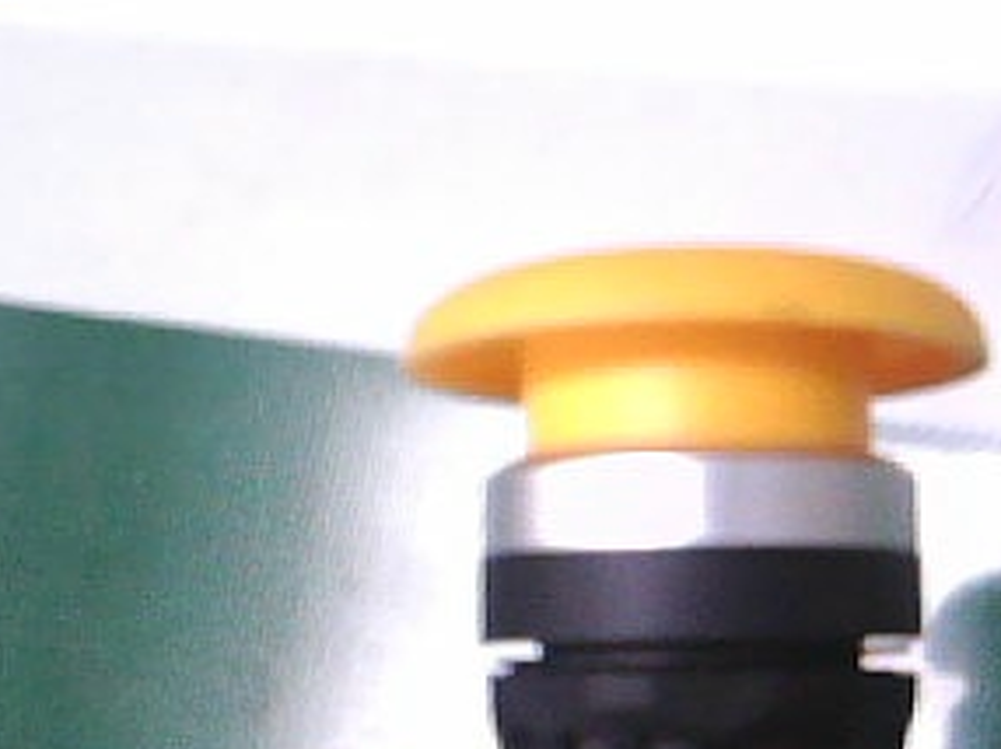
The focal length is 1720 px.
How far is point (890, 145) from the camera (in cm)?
29.0
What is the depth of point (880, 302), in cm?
10.5
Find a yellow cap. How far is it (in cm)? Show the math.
Position in the image: (663, 348)
Edges: (411, 353), (981, 347)
Size in the image = √((981 − 411)² + (353 − 347)²) = 570 px
True size ≈ 3.6 cm
Distance from the camera = focal length × true size / size in the image = 1720 × 3.6 / 570 = 10.9 cm
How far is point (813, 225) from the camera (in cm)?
28.8
